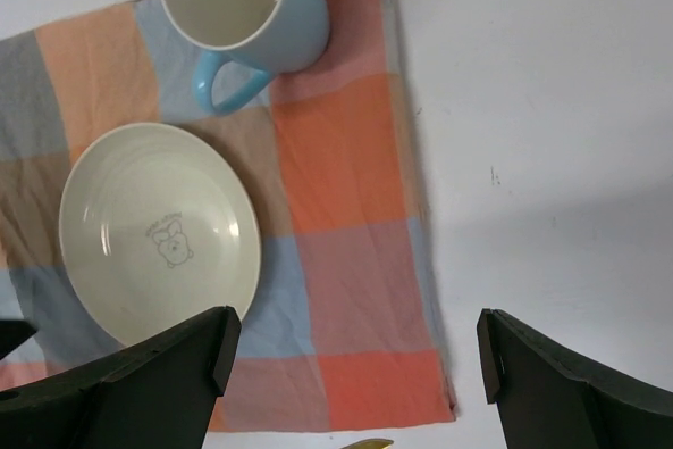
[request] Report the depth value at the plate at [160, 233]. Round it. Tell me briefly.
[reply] 39 centimeters or so.
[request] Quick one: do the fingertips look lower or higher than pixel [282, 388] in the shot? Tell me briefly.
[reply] The fingertips are higher in the shot.
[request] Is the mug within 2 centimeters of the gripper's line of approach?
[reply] nope
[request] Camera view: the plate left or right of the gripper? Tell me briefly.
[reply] Left, I think.
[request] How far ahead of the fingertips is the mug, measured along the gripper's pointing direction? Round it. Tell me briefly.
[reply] Looks like 18 centimeters.
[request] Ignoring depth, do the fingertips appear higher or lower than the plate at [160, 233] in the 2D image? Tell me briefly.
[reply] The fingertips are lower in the 2D image.
